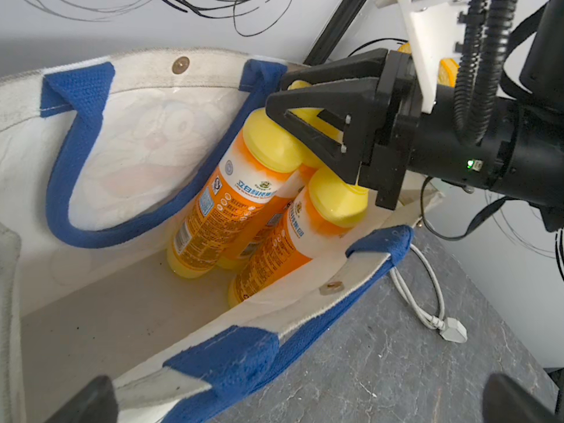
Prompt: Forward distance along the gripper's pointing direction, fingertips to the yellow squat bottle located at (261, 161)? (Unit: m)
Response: 0.200

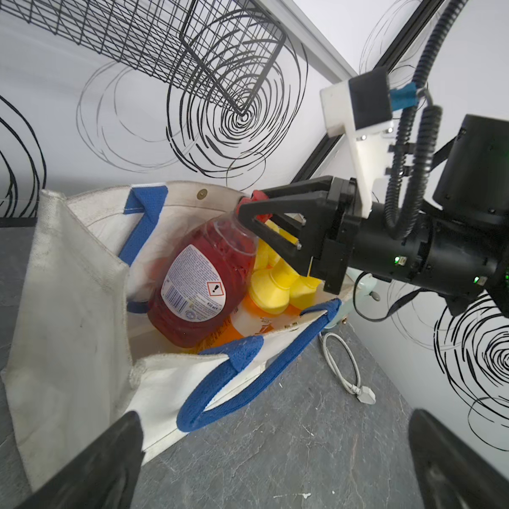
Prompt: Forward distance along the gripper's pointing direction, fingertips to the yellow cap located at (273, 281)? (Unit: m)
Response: 0.208

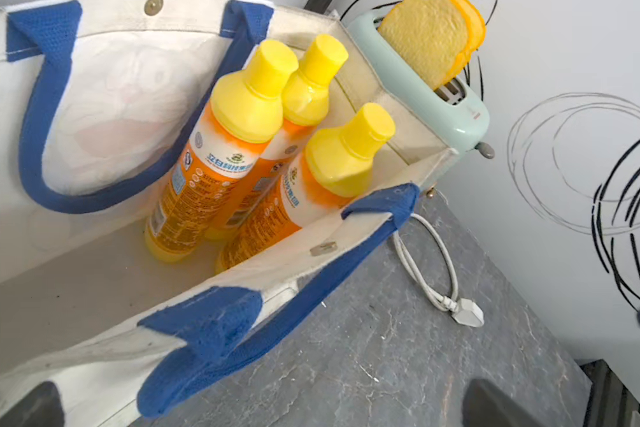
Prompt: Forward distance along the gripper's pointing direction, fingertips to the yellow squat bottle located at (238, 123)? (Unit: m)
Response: 0.203

